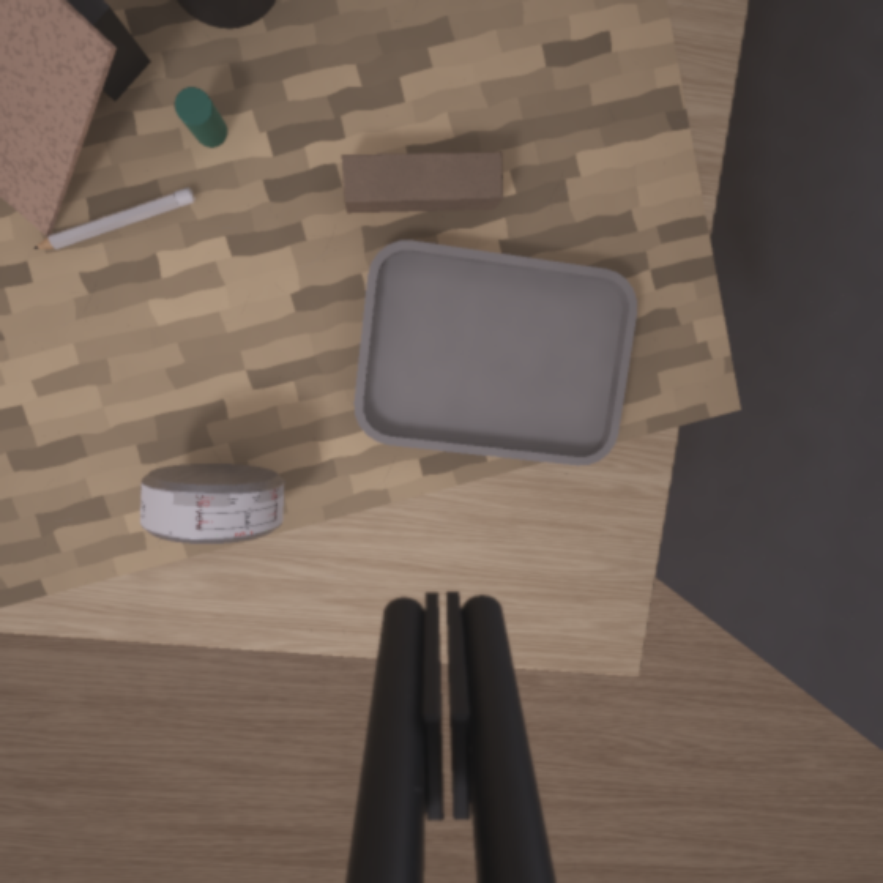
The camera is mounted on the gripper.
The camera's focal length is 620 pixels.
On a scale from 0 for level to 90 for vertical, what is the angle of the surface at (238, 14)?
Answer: 90 degrees.
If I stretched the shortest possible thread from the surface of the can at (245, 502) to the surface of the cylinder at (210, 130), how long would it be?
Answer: 8.3 in.
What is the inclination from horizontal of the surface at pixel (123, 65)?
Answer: 90 degrees.
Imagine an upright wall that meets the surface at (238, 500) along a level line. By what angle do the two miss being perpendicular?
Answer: 32 degrees.
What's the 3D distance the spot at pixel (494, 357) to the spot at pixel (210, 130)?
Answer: 9.1 in.
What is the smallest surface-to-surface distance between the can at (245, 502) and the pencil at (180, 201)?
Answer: 6.2 in.
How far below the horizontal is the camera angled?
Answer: 81 degrees.
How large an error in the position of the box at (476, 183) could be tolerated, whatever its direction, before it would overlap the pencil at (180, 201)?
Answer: 3.9 in.
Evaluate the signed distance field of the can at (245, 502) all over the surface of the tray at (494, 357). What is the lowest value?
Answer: 2.4 in.
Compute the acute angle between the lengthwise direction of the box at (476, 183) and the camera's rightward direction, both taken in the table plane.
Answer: 3 degrees.
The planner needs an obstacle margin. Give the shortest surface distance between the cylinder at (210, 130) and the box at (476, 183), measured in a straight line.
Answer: 3.1 in.
